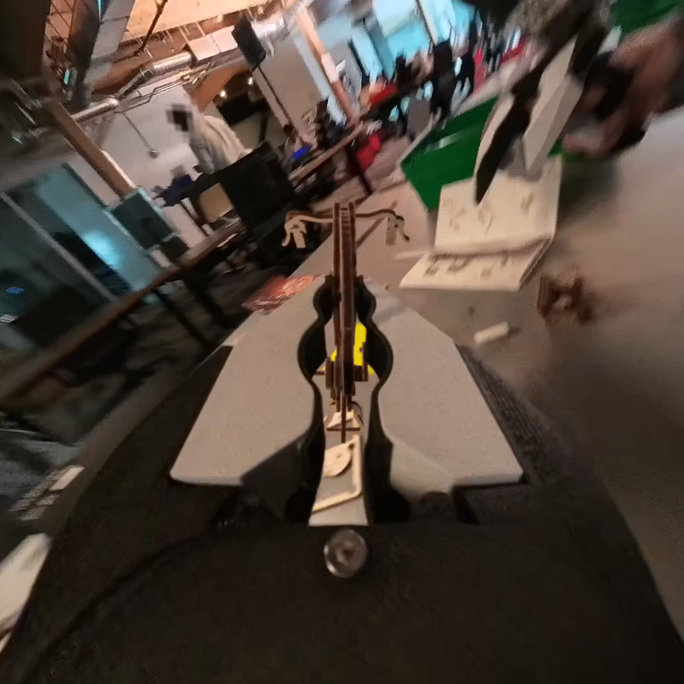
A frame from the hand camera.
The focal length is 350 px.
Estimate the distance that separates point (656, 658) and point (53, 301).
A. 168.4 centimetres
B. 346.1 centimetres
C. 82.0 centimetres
B
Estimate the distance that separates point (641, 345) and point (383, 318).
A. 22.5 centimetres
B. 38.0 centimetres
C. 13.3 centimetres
A
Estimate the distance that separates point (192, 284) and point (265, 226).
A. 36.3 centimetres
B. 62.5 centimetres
B
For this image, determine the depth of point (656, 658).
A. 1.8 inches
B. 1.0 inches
A
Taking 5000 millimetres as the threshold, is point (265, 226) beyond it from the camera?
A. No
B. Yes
A
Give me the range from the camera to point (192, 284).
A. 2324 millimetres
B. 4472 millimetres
A
